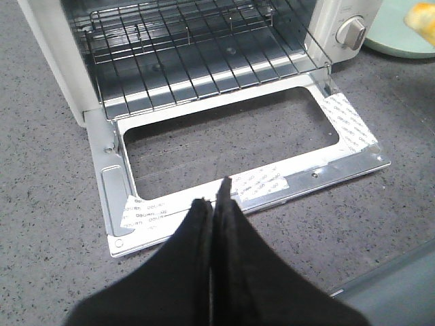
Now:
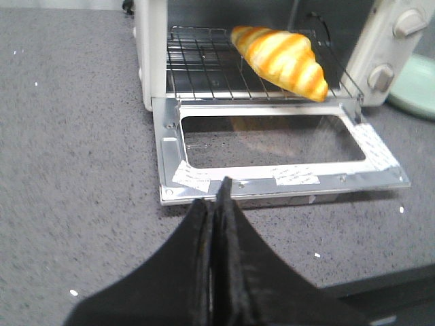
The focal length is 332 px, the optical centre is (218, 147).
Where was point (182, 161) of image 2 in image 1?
[129, 197]
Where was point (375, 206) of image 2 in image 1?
[355, 189]
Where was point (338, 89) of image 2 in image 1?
[303, 52]
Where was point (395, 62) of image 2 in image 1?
[366, 10]
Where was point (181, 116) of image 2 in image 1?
[122, 131]
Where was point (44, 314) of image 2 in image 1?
out of view
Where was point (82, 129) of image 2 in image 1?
[15, 162]
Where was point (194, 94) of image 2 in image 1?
[135, 95]
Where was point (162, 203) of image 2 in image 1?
[112, 256]
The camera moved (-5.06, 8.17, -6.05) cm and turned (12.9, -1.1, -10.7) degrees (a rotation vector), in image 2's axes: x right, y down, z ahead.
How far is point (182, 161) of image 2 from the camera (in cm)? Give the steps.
In image 1: (129, 197)
Lens distortion: small
Corrected for the turn = (129, 197) rotated by (-12.9, 1.1, 10.7) degrees = (116, 258)
Shift in y = 258 - 161 = 97 px
Pixels from centre = 258 - 147 = 111 px
Depth = (focal length * move down - pixels from centre * move ahead) / shift = (332 * 8.17 - 111 * (-6.05)) / 97 = (2712.44 - (-671.55)) / 97 = 3383.99 / 97 = 34.9 cm
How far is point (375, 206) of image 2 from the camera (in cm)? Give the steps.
In image 1: (355, 189)
Lens distortion: small
Corrected for the turn = (355, 189) rotated by (-12.9, 1.1, 10.7) degrees = (354, 297)
Shift in y = 297 - 206 = 91 px
Pixels from centre = 297 - 147 = 150 px
Depth = (focal length * move down - pixels from centre * move ahead) / shift = (332 * 8.17 - 150 * (-6.05)) / 91 = (2712.44 - (-907.5)) / 91 = 3619.94 / 91 = 39.8 cm
